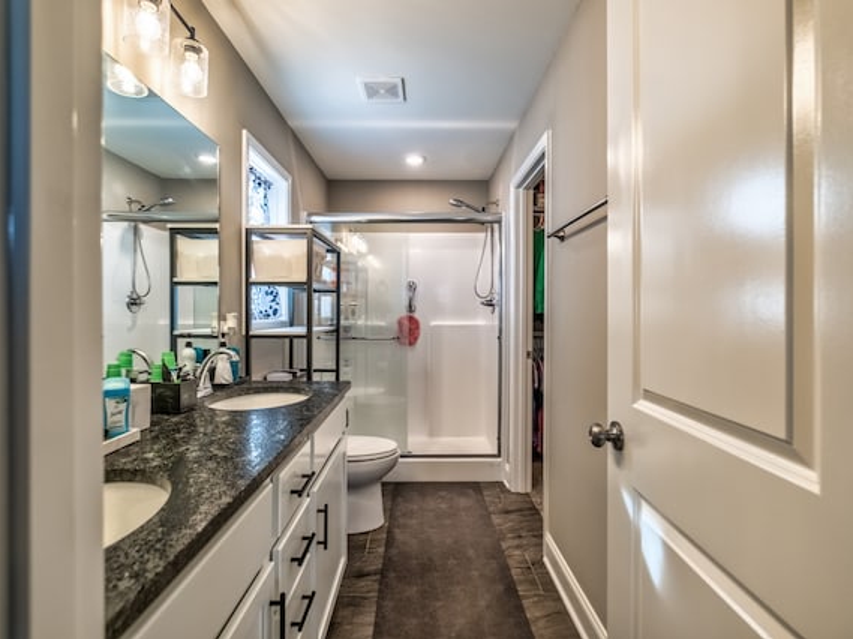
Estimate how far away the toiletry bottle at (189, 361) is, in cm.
153.2
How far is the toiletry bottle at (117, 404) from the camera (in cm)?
102.9
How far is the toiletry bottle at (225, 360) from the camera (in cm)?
177.2
